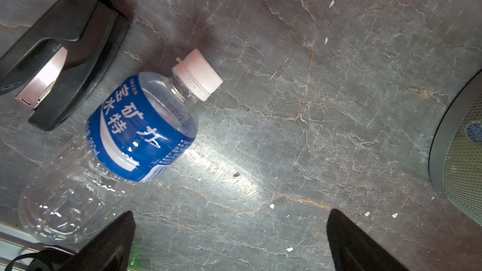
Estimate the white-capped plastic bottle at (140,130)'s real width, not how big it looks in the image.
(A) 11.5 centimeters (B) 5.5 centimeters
B
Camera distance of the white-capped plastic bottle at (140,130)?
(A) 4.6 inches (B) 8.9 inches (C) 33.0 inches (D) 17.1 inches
A
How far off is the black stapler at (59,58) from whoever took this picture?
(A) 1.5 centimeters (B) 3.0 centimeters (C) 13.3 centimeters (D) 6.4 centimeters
C
